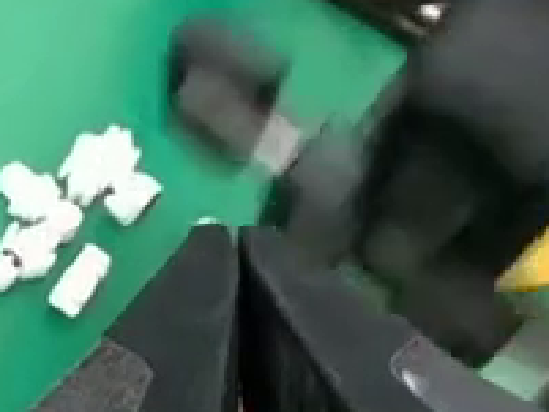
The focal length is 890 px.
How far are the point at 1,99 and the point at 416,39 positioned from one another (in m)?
0.490

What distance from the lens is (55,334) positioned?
29.2 cm

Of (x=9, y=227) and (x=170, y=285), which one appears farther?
(x=9, y=227)

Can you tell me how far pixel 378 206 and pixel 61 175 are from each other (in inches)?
5.96

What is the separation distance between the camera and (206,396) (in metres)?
0.066

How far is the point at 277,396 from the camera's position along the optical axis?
0.085 meters

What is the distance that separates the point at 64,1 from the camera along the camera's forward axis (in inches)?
18.86

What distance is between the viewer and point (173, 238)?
0.372 metres

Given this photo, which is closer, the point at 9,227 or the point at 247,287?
the point at 247,287

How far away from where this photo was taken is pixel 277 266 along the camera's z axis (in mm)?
94

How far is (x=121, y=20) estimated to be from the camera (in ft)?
1.648

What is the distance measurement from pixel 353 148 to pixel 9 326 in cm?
12.3

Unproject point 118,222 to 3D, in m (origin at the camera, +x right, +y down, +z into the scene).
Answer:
(-0.064, 0.007, 0.356)

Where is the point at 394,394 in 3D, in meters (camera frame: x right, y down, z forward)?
(0.008, 0.014, 0.068)

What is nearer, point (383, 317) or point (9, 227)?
point (383, 317)

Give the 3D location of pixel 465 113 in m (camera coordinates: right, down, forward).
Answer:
(0.048, -0.025, 0.236)

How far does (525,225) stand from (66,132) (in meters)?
0.212

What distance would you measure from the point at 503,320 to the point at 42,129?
207 millimetres

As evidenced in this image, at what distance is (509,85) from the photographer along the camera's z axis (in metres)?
0.229

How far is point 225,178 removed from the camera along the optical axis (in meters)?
0.435

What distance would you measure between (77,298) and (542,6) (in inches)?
6.87
